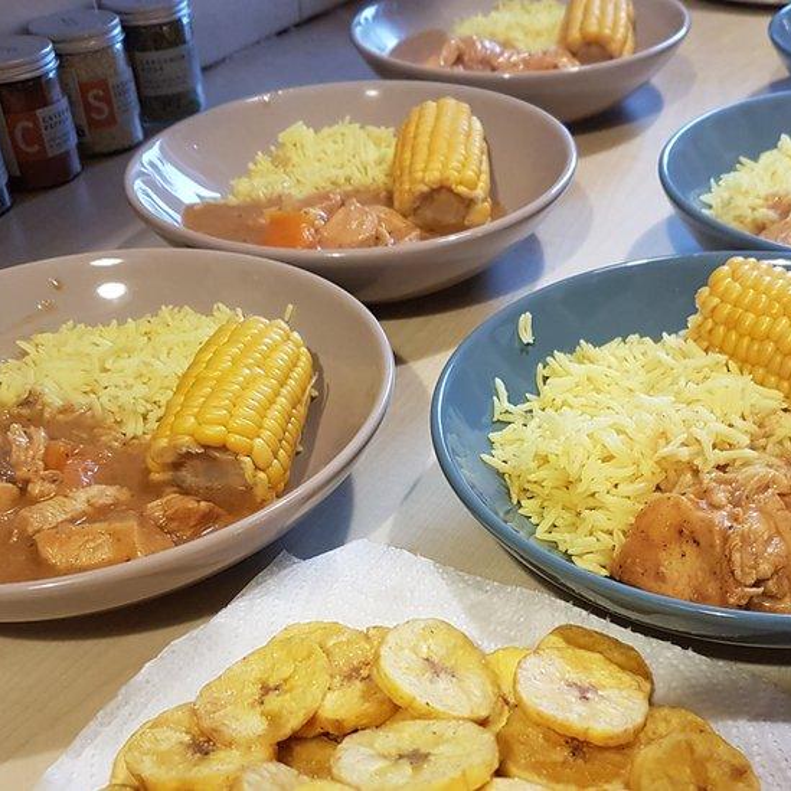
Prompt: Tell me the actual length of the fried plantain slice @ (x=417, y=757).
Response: 0.048 meters

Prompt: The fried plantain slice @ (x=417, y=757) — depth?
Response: 0.426 meters

